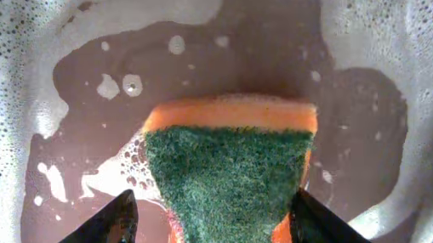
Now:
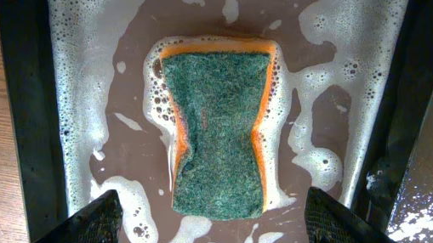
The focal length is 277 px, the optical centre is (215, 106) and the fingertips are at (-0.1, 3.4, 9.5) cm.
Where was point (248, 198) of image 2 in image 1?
out of view
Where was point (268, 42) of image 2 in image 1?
[306, 106]
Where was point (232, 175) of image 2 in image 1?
out of view
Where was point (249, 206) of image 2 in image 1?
out of view
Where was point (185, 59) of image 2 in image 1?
[179, 137]
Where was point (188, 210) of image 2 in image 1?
out of view
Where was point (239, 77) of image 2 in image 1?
[263, 172]
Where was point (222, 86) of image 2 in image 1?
[236, 182]
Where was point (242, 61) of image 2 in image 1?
[268, 148]
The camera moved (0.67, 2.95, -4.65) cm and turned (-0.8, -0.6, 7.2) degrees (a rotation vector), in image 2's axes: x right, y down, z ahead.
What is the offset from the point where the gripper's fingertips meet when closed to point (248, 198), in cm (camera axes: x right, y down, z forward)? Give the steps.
In image 1: out of view, so can't triangulate
Depth ≈ 14.4 cm
Right of the camera = (x - centre x) · depth / focal length = (248 - 215) · 14.4 / 277 = 1.7 cm
Down from the camera = (y - centre y) · depth / focal length = (198 - 106) · 14.4 / 277 = 4.8 cm
Offset = (right, down, depth) - fingertips = (1.7, 4.8, 14.4) - (-0.1, 3.4, 9.5) = (1.8, 1.4, 4.9) cm
Between the fingers? no
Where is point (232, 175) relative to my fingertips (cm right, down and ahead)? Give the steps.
In image 1: out of view, so can't triangulate
Depth ≈ 14.2 cm
Right of the camera = (x - centre x) · depth / focal length = (232 - 215) · 14.2 / 277 = 0.9 cm
Down from the camera = (y - centre y) · depth / focal length = (175 - 106) · 14.2 / 277 = 3.5 cm
Offset = (right, down, depth) - fingertips = (0.9, 3.5, 14.2) - (-0.1, 3.4, 9.5) = (1.0, 0.1, 4.7) cm
Between the fingers? no
